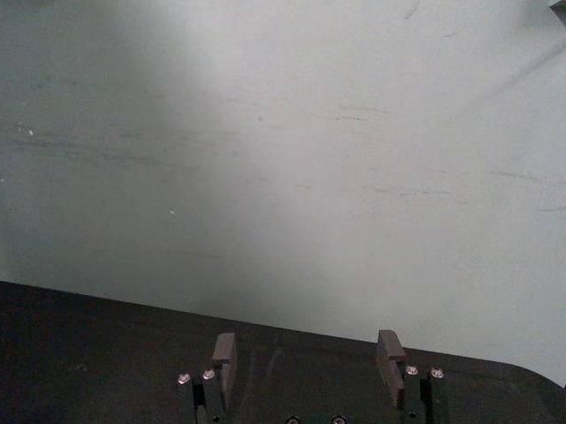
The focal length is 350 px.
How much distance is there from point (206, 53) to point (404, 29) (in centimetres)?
35.4

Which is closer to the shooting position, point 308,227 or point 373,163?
point 373,163

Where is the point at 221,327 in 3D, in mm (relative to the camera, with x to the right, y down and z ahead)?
(-75, 141, 428)

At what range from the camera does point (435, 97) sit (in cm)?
61.4

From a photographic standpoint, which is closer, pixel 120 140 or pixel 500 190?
pixel 500 190

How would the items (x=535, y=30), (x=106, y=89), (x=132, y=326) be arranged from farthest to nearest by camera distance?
(x=106, y=89)
(x=535, y=30)
(x=132, y=326)

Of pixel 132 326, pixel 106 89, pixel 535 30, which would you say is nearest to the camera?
pixel 132 326

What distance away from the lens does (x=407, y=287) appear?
0.715 meters

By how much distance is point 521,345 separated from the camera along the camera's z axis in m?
0.714

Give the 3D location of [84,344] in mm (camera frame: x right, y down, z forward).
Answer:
(-216, 145, 379)

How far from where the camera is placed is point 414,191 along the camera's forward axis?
0.663m

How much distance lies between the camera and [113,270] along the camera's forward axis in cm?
80.3

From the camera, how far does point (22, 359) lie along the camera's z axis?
0.352m

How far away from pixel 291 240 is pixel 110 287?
0.446m

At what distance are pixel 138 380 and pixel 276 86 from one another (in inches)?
20.50

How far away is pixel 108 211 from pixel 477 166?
748mm

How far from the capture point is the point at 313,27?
2.021ft

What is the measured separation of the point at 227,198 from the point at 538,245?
1.979 feet

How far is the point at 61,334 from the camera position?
390 mm

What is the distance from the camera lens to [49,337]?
384mm

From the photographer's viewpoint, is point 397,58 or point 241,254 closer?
point 397,58

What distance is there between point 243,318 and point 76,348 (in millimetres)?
445

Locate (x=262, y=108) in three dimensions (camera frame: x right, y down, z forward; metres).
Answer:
(-0.038, -0.195, 0.664)
